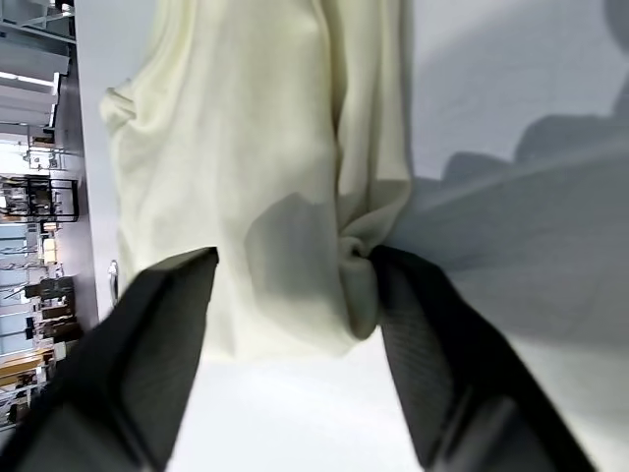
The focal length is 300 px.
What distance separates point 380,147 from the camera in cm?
8.4

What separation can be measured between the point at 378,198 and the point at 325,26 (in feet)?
0.16

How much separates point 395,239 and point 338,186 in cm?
2.3

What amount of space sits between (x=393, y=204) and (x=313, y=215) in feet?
0.08

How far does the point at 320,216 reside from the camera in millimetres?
87

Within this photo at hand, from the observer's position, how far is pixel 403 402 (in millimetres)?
74

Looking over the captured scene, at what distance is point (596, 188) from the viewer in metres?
0.07

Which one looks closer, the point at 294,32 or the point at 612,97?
the point at 612,97

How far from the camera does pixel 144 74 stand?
0.20 metres

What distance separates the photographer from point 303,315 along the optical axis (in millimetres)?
93

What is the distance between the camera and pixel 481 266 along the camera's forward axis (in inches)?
3.15

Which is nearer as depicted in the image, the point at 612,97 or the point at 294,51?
the point at 612,97

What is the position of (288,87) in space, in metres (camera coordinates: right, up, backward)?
(-0.008, 0.048, -0.088)

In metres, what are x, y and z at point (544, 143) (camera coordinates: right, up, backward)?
(0.054, 0.025, -0.069)

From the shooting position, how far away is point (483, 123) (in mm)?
77

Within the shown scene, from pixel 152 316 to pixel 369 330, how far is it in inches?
2.14

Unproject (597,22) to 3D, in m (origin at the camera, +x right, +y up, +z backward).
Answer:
(0.061, 0.049, -0.062)

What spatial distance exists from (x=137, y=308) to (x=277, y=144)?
6.1 centimetres

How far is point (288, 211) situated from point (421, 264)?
1.71 inches

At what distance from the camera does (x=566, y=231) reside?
69 millimetres
